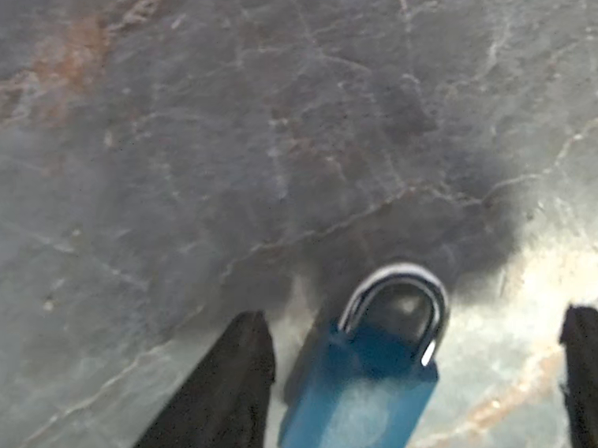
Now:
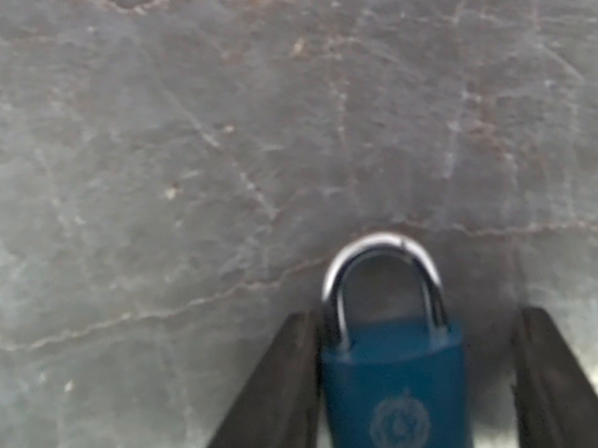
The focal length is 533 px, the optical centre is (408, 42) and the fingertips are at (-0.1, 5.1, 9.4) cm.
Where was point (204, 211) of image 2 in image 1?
[84, 308]
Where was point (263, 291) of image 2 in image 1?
[163, 351]
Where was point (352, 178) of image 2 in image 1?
[202, 230]
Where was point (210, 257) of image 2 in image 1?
[105, 343]
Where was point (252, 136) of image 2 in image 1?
[99, 230]
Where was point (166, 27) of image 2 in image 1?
out of view
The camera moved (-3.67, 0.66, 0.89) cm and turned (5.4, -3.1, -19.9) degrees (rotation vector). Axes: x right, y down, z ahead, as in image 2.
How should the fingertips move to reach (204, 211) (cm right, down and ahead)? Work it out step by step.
In image 1: (84, 308)
Lens distortion: small
Corrected for the turn = (84, 308) rotated by (-5.4, 3.1, 19.9) degrees = (30, 237)
Shift in x = 30 − 204 = -174 px
Pixels from centre = 30 − 408 = -378 px
Depth = (focal length × move right − pixels from centre × move ahead) ÷ shift = (533 × (-3.67) − (-378) × 0.89) ÷ (-174) = (-1956.11 − (-336.42)) ÷ (-174) = -1619.69 ÷ (-174) = 9.3 cm
Right of the camera ≈ -3.6 cm
Down from the camera ≈ 2.8 cm
Offset = (right, down, depth) − fingertips = (-3.6, 2.8, 9.3) − (-0.1, 5.1, 9.4) = (-3.5, -2.3, -0.1) cm
If I closed now, would that point be between the fingertips? no
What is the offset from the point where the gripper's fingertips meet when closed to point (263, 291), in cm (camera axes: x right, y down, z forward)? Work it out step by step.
In image 1: (163, 351)
Lens distortion: small
Corrected for the turn = (163, 351) rotated by (-5.4, 3.1, 19.9) degrees = (85, 309)
Shift in x = 85 − 263 = -178 px
Pixels from centre = 85 − 408 = -323 px
Depth = (focal length × move right − pixels from centre × move ahead) ÷ shift = (533 × (-3.67) − (-323) × 0.89) ÷ (-178) = (-1956.11 − (-287.47)) ÷ (-178) = -1668.64 ÷ (-178) = 9.4 cm
Right of the camera ≈ -2.6 cm
Down from the camera ≈ 4.1 cm
Offset = (right, down, depth) − fingertips = (-2.6, 4.1, 9.4) − (-0.1, 5.1, 9.4) = (-2.5, -1.0, 0.0) cm
If I closed now, would that point be between the fingertips? maybe
